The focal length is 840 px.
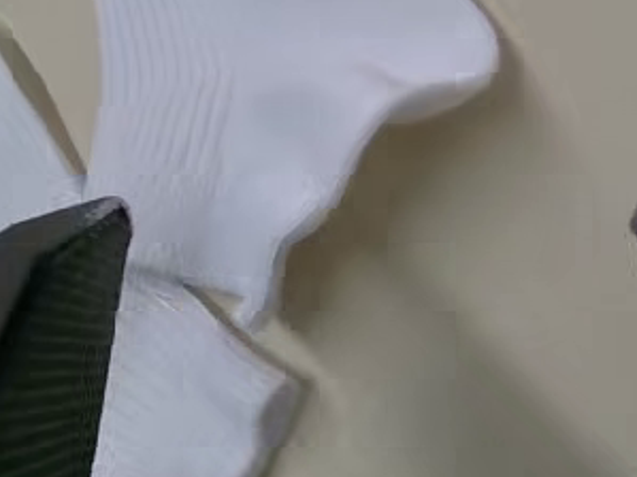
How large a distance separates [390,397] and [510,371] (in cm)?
2.2

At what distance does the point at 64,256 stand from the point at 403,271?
9.0 cm

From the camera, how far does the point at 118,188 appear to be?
7.59 inches

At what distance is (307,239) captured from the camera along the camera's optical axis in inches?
6.66

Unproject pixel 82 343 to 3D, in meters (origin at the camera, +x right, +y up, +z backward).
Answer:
(-0.024, -0.010, -0.085)

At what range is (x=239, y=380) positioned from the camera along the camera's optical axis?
0.16 m

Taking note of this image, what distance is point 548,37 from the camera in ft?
0.53

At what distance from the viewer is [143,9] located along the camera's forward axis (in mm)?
207

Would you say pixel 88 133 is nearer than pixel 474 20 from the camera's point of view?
No

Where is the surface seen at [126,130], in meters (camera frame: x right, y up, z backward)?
(-0.046, 0.026, -0.197)

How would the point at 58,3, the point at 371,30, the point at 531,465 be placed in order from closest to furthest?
the point at 531,465, the point at 371,30, the point at 58,3

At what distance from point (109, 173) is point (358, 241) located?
2.61 inches

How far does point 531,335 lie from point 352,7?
81mm

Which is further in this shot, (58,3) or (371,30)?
(58,3)

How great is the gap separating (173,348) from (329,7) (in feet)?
0.27

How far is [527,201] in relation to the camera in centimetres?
15.4

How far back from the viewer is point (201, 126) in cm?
18.8

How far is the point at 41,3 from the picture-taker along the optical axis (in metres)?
0.22

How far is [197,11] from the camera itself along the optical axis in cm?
19.9

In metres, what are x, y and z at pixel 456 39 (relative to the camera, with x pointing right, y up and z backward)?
(0.028, 0.040, -0.167)

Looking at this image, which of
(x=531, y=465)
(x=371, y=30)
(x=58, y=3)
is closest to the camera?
(x=531, y=465)

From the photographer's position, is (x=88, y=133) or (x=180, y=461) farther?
(x=88, y=133)
